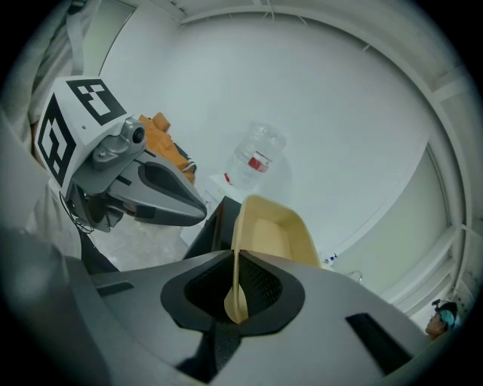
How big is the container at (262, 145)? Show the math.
Actual span ~ 45.1 cm
Opposite edges: (236, 187), (272, 127)
Apparent span = sqrt((272 - 236)**2 + (187 - 127)**2) = 70 px
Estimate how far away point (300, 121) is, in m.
0.71
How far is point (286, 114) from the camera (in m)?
0.74
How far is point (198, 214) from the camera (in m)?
0.12
